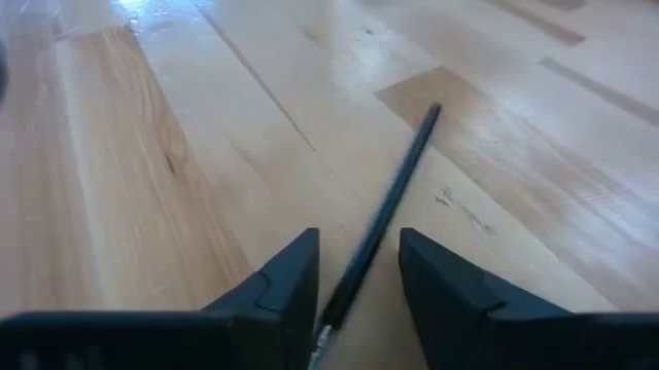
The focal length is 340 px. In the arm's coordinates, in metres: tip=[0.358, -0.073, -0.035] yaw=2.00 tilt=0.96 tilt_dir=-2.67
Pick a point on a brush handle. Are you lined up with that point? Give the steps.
Brush handle: at (345, 293)
Going straight down, the gripper lands at: (362, 252)
Gap right in the picture ≈ -0.007 m
Gap up in the picture ≈ -0.015 m
Picture right, in the arm's axes = (cos(yaw), sin(yaw)) = (cos(2.00), sin(2.00)) = (-0.416, 0.909)
Picture up, in the arm's axes = (-sin(yaw), cos(yaw)) = (-0.909, -0.416)
Move = gap right · picture right + gap up · picture up = -0.007 · (-0.416, 0.909) + (-0.015) · (-0.909, -0.416) = (0.017, 0.000) m
New position = tip + move = (0.358, -0.073) + (0.017, 0.000) = (0.375, -0.073) m
Distance to move = √(0.017² + 0.000²) = 0.017 m
Lined up (within 0.02 m)? 0.017 < 0.02, so yes
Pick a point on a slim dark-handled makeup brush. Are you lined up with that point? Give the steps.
Slim dark-handled makeup brush: at (400, 190)
Going straight down, the gripper lands at: (362, 252)
Gap right in the picture ≈ 0.015 m
Gap up in the picture ≈ 0.025 m
Picture right, in the arm's axes = (cos(yaw), sin(yaw)) = (cos(2.00), sin(2.00)) = (-0.416, 0.909)
Picture up, in the arm's axes = (-sin(yaw), cos(yaw)) = (-0.909, -0.416)
Move = gap right · picture right + gap up · picture up = 0.015 · (-0.416, 0.909) + 0.025 · (-0.909, -0.416) = (-0.029, 0.003) m
New position = tip + move = (0.358, -0.073) + (-0.029, 0.003) = (0.329, -0.070) m
Distance to move = √((-0.029)² + 0.003²) = 0.029 m
Lined up (within 0.02 m)? 0.029 ≥ 0.02, so no
